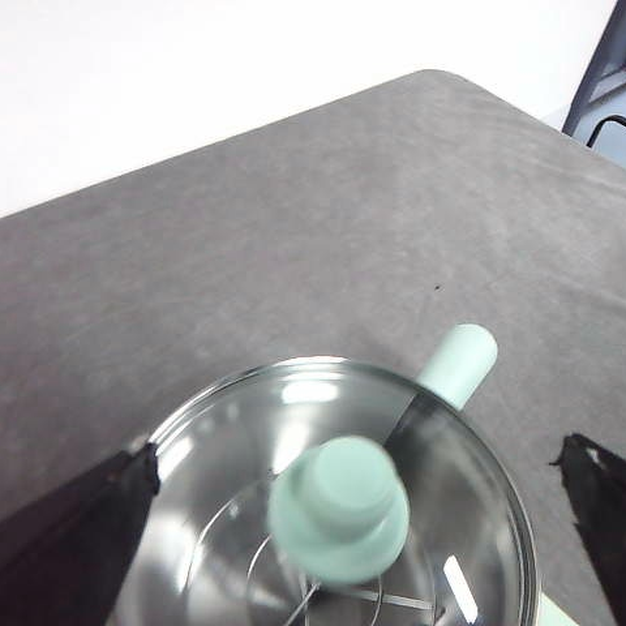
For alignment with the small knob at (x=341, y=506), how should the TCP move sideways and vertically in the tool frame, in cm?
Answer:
left: 1 cm, then down: 5 cm
